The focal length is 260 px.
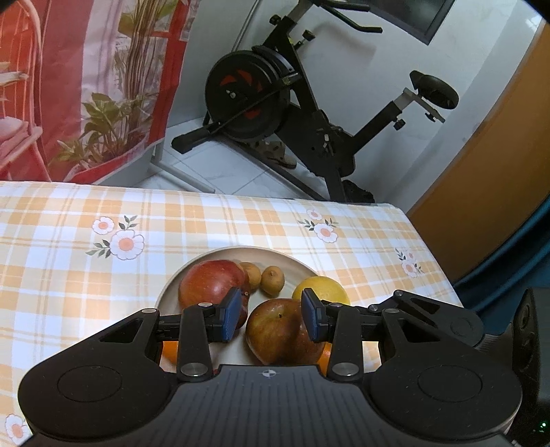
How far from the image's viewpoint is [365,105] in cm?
111.3

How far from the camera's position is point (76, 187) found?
0.871 feet

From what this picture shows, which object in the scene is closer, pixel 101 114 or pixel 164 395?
pixel 164 395

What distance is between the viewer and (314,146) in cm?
110.5

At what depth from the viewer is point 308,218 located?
386 mm

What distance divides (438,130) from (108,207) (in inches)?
53.02

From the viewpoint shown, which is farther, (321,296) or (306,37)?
(306,37)

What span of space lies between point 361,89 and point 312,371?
1.344 metres

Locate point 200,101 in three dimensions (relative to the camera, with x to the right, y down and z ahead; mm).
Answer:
(-396, -762, 1319)

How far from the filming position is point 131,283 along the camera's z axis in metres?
0.220

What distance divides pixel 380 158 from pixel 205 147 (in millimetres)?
925

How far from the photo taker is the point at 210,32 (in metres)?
0.972

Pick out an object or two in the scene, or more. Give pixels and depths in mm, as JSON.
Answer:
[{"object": "orange-checked floral tablecloth", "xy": [206, 223], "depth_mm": 306}, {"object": "black exercise bike", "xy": [292, 103], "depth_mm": 1068}]

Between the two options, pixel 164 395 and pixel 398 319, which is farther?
pixel 398 319

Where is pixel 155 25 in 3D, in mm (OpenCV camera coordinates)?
(-293, -536, 450)

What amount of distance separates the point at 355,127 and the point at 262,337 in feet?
4.202

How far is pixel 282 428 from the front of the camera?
42 millimetres

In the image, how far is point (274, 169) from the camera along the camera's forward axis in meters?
1.318
